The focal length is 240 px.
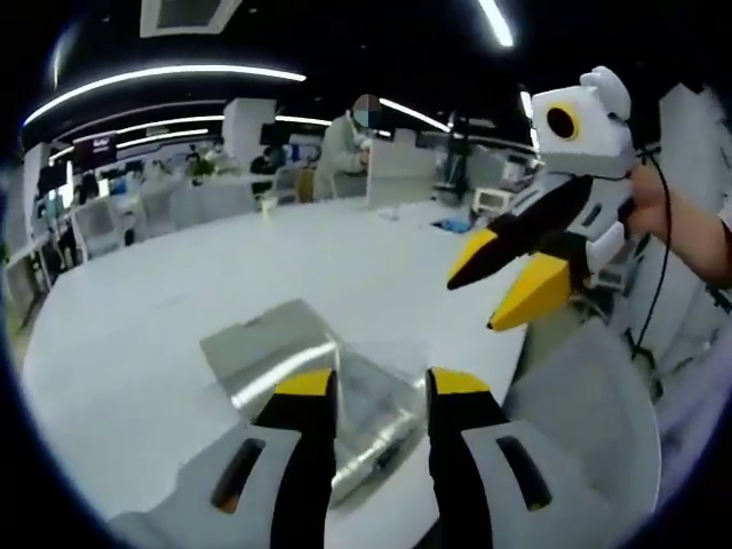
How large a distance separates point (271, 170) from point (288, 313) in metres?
3.658

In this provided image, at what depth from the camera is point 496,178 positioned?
15.944 ft

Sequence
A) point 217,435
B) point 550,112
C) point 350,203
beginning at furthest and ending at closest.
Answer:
point 350,203, point 217,435, point 550,112

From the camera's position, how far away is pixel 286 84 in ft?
12.947

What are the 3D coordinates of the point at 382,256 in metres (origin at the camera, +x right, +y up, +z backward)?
(0.019, 0.028, -0.709)

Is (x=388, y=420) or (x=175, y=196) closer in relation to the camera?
(x=388, y=420)

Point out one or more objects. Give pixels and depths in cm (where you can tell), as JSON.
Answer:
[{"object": "white table", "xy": [148, 309]}, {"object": "person", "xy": [349, 143], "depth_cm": 144.8}, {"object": "lid", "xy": [269, 343], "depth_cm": 27.5}, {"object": "tray", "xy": [372, 418], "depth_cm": 20.9}]

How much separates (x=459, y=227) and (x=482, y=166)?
4.953m

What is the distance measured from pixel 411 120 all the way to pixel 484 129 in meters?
1.709

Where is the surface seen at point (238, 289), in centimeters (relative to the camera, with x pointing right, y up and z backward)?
(-30.3, -5.2, -47.5)

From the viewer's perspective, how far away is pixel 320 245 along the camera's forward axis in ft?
2.472

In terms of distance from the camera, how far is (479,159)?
4.935 meters

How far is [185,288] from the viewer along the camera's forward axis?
1.448ft

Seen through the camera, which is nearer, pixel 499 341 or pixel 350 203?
pixel 499 341

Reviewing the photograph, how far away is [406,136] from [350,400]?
570.4cm

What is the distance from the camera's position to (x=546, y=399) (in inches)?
8.40

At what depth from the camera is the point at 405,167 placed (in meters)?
1.367

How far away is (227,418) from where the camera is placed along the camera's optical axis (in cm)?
21.1
